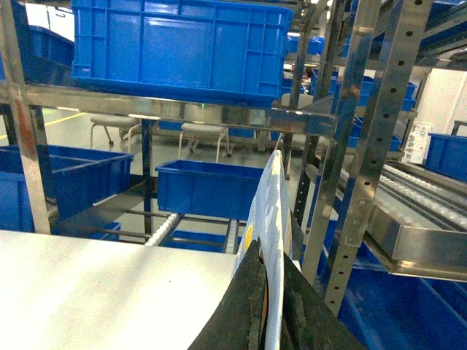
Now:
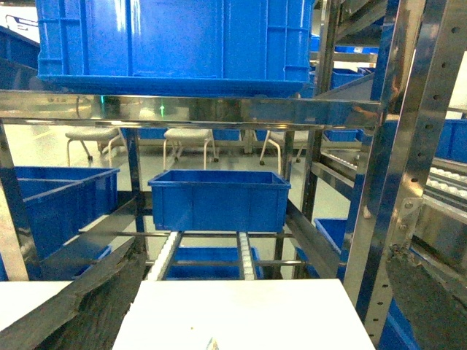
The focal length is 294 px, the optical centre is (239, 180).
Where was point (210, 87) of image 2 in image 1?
[200, 94]
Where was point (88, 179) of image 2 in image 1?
[105, 161]
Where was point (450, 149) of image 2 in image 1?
[441, 162]
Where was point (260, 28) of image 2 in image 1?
[241, 51]
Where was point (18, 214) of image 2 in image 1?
[47, 182]
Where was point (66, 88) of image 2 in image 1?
[92, 87]
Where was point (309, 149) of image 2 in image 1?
[305, 151]
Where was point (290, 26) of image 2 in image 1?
[265, 51]
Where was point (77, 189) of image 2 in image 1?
[95, 168]
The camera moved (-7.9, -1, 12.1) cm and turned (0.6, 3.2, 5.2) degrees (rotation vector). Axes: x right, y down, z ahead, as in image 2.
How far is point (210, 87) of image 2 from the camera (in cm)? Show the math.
In image 1: (200, 94)
Lens distortion: small
Corrected for the turn = (200, 94) rotated by (-0.6, -3.2, -5.2) degrees = (176, 101)
Disparity in x = 176 − 210 = -34 px
Pixels from centre = 176 − 239 = -63 px
Depth = (focal length × move right − pixels from centre × move ahead) ÷ disparity = (294 × (-7.9) − (-63) × 12.1) ÷ (-34) = (-2322.6 − (-762.3)) ÷ (-34) = -1560.3 ÷ (-34) = 45.9 cm
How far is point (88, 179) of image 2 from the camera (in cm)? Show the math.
In image 1: (105, 161)
Lens distortion: small
Corrected for the turn = (105, 161) rotated by (-0.6, -3.2, -5.2) degrees = (84, 177)
Disparity in x = 84 − 88 = -4 px, too small to triangulate
Depth ≈ 97.9 cm
